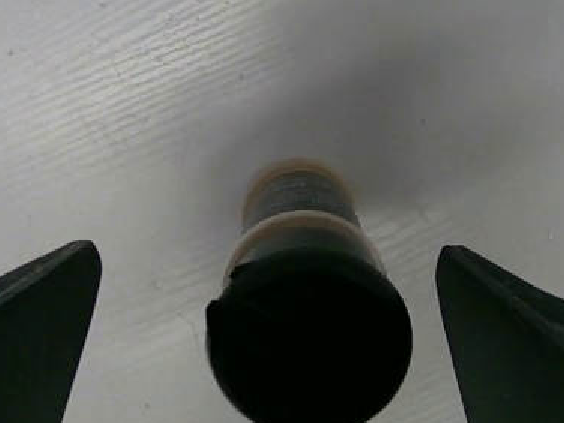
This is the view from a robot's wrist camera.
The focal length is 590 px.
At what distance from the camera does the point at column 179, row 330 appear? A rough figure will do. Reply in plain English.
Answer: Somewhere near 0.23 m.
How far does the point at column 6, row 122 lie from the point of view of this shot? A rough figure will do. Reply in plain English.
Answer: The depth is 0.20 m.
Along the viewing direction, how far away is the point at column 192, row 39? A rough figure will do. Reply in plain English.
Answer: About 0.20 m.
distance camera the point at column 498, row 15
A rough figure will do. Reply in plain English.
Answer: 0.19 m, roughly.
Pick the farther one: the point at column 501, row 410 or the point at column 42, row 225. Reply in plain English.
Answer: The point at column 42, row 225 is further away.
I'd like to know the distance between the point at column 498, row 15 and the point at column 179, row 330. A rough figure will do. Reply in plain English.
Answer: The distance is about 0.16 m.
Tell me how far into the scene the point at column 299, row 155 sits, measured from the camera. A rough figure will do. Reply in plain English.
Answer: It's 0.21 m away.
